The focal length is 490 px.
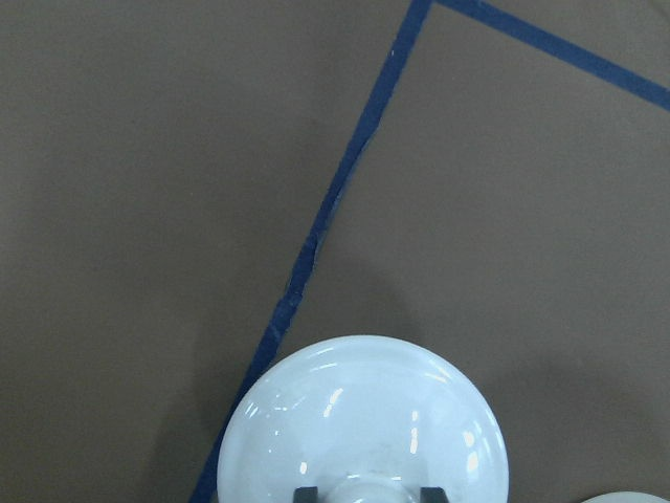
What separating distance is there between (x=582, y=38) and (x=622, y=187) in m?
0.07

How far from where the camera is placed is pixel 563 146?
23.4 centimetres

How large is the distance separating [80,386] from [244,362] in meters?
0.07

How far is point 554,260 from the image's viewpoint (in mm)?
233

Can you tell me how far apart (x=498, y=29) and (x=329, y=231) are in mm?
127

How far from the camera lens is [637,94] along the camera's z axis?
23.6 cm

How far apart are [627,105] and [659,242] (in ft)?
0.22

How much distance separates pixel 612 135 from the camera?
0.770ft

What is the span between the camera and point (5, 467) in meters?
0.22

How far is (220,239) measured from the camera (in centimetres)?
22.5

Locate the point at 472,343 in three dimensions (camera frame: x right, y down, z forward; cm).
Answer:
(6.5, 4.2, 23.0)

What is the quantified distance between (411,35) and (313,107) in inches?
2.31

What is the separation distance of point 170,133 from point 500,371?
0.627 ft

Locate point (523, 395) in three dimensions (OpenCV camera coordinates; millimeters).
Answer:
(90, 68, 232)

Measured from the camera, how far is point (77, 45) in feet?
0.73

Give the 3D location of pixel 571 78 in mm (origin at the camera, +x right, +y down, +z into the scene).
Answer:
(114, -85, 234)

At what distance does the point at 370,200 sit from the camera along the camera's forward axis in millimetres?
229

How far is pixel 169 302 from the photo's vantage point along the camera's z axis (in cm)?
22.3
